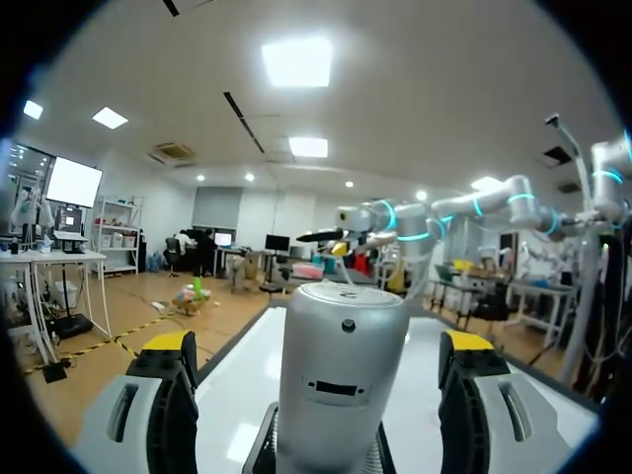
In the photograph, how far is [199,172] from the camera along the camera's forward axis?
403.6 centimetres

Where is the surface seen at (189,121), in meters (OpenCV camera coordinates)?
(-1.920, -1.783, 2.214)

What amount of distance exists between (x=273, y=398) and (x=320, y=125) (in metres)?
2.964

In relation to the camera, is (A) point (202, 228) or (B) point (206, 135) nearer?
(B) point (206, 135)

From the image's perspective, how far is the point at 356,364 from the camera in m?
0.066

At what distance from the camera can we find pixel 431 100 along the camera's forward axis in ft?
5.334

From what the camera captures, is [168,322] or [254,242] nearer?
[168,322]

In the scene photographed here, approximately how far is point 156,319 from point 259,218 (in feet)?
11.295

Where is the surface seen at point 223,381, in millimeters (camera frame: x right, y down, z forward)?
(-146, 206, 240)

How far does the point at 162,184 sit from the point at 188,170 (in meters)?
0.771

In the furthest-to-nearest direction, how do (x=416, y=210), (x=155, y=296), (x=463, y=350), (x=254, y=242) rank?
1. (x=254, y=242)
2. (x=155, y=296)
3. (x=416, y=210)
4. (x=463, y=350)

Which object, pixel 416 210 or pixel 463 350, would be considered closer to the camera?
pixel 463 350

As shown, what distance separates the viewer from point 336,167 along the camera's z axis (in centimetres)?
391.1

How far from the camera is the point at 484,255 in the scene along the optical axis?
13.000ft

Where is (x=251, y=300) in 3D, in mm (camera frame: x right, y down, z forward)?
(-1164, 945, 3284)

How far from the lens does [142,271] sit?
343.3cm

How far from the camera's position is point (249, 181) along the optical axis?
4.590 metres

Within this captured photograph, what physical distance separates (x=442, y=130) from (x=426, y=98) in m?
0.685

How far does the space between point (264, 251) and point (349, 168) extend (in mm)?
2608

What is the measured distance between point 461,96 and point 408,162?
187.4 cm

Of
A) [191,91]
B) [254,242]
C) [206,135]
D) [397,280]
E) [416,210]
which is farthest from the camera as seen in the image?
[254,242]

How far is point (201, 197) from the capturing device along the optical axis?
15.290 ft

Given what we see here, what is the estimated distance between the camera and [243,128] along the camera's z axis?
2.619m
